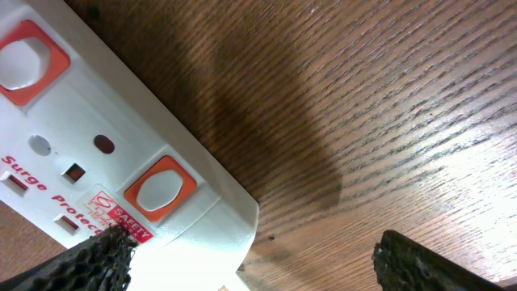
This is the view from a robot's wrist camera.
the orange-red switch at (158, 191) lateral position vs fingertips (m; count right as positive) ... -0.033
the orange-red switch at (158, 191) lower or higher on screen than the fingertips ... higher
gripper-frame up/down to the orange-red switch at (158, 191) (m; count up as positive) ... 0.019
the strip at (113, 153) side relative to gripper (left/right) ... left
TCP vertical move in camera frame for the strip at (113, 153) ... up
